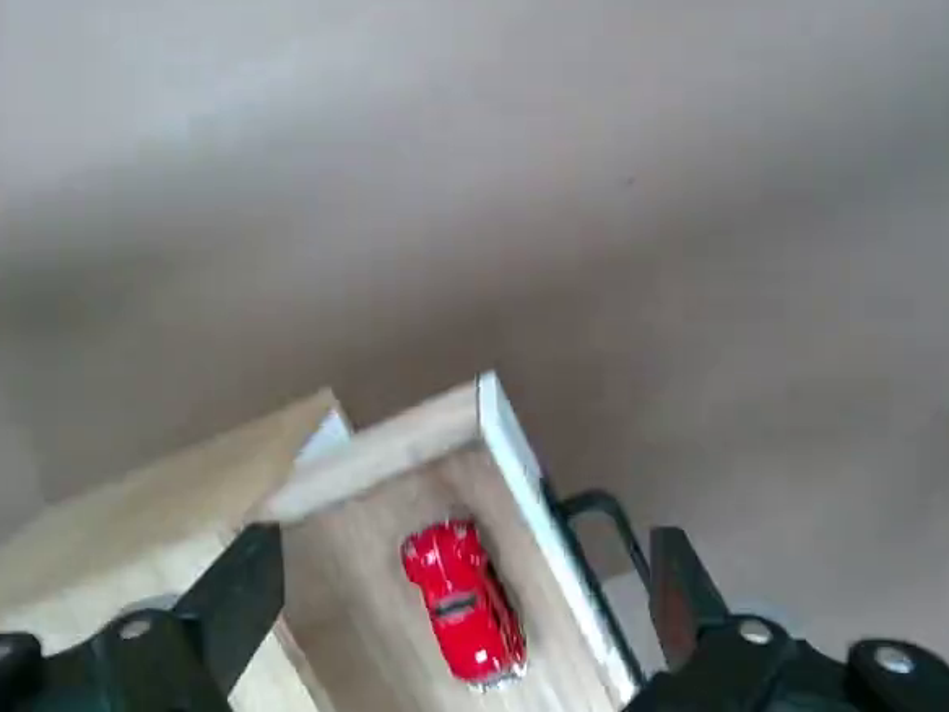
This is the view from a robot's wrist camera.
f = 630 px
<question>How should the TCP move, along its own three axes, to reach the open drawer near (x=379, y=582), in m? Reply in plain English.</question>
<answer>The hand-frame displacement from the fingertips to the open drawer near (x=379, y=582) is 0.071 m left, 0.131 m down and 0.211 m forward.</answer>
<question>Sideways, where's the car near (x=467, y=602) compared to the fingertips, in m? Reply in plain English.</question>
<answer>The left-right offset of the car near (x=467, y=602) with respect to the end effector is 0.016 m left.</answer>
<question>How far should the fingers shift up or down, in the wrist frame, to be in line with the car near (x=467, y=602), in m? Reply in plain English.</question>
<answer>The gripper-frame vertical offset from the gripper line to the car near (x=467, y=602) comes out to 0.129 m down.</answer>
